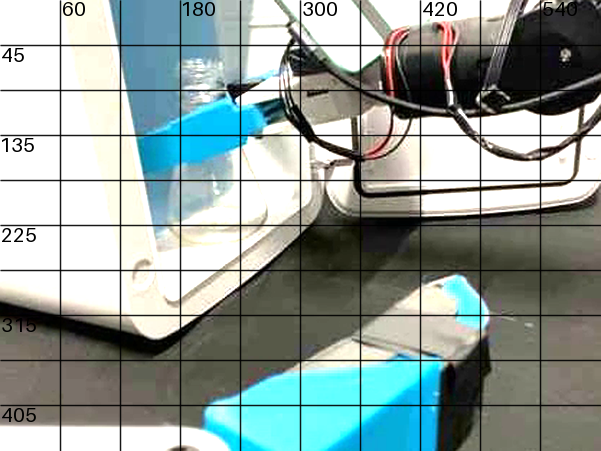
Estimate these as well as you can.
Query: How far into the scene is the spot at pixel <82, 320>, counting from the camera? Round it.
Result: 43 cm
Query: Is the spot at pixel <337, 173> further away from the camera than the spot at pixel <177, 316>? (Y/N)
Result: Y
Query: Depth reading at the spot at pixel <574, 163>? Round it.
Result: 57 cm
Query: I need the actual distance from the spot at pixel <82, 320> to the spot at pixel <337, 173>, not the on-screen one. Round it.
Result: 25 cm
